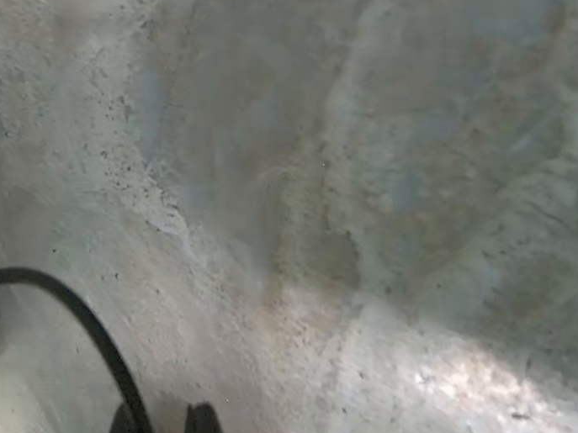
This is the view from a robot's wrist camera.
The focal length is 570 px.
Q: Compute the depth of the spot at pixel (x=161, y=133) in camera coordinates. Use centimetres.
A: I'd estimate 13 centimetres.
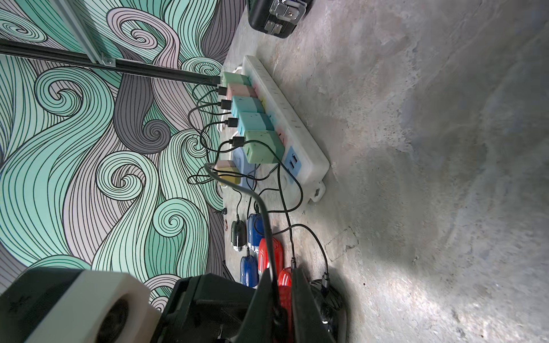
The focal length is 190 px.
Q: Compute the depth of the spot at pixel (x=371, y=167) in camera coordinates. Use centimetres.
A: I'd estimate 17 centimetres.
